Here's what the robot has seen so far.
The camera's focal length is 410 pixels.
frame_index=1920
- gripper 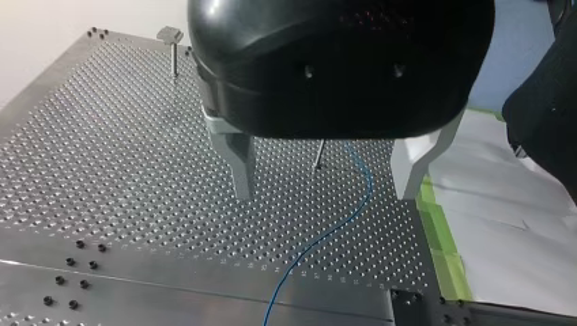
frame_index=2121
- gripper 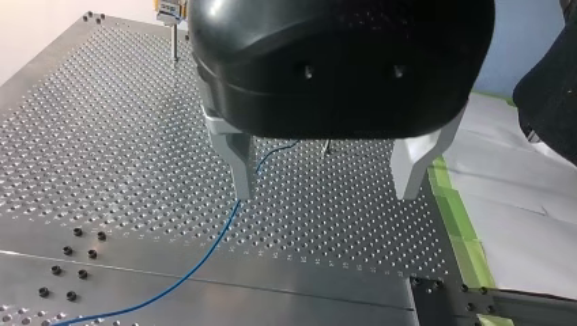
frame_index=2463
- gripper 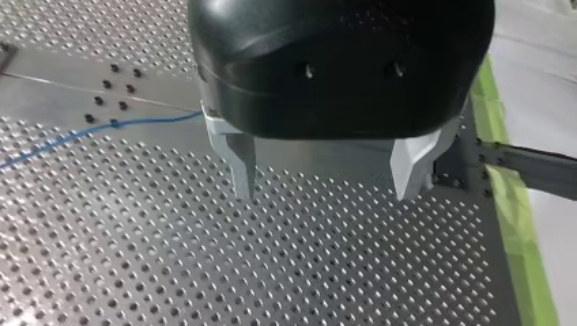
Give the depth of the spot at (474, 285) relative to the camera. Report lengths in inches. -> It's roughly 19.4 inches from the lens.
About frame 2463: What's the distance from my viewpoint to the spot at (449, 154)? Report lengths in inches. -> Looks like 23.3 inches.
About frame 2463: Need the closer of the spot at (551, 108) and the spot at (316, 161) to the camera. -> The spot at (316, 161) is closest.
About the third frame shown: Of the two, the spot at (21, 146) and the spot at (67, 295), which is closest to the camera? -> The nearer one is the spot at (67, 295).
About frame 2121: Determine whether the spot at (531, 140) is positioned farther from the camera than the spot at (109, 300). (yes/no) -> Yes.
